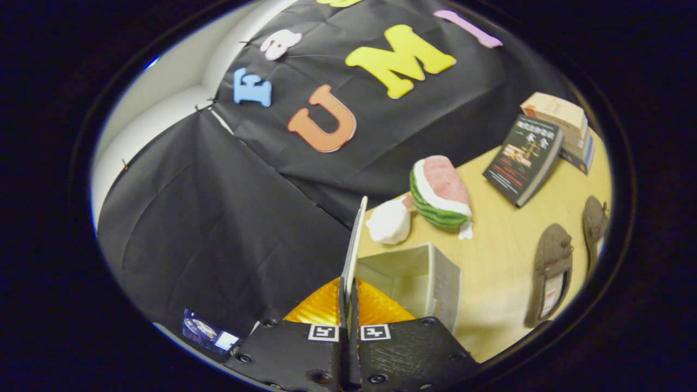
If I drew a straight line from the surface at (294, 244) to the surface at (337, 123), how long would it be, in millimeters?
Around 759 millimeters.
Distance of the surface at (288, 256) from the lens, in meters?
Its depth is about 0.892 meters.
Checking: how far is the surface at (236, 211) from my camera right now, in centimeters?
Close to 80.5 centimeters.
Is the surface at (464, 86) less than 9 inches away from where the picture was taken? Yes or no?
no
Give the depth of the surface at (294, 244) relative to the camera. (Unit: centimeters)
Depth: 92.7 centimeters.
